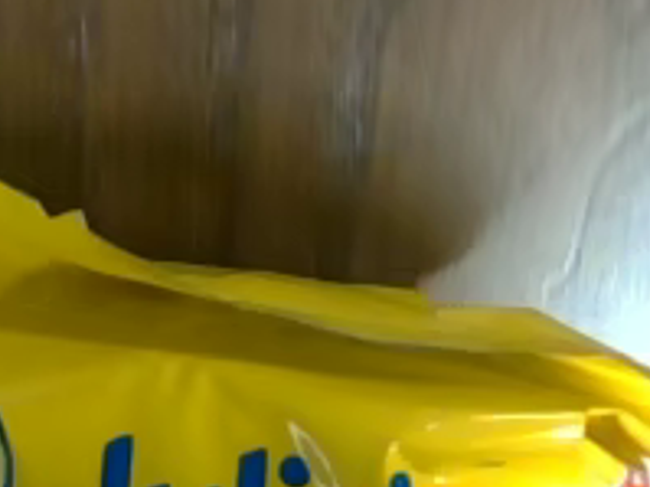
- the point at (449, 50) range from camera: 8 cm
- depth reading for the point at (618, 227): 9 cm
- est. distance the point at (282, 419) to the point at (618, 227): 4 cm
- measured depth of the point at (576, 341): 7 cm
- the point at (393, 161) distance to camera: 8 cm
